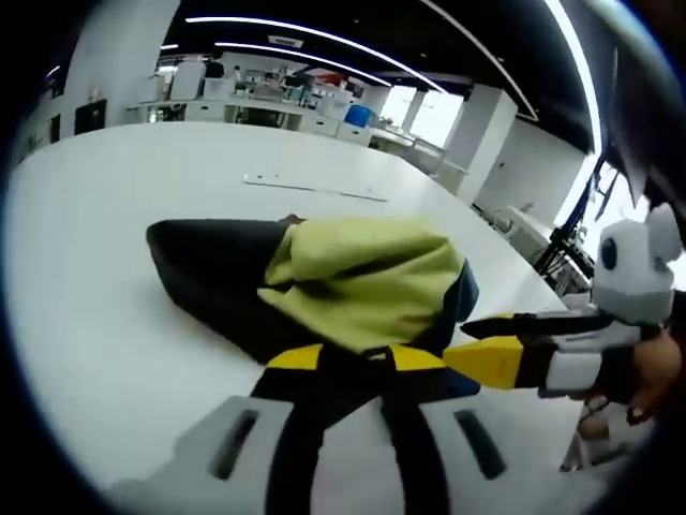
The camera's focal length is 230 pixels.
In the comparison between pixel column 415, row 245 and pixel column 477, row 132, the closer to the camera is pixel column 415, row 245.
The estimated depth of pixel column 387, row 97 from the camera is 608.4 cm.
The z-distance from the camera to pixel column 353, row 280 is 16.0 cm.
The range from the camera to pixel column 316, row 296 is 16.3 cm.
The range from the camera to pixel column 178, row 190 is 25.7 cm.
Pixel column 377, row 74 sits 544.2 cm from the camera.
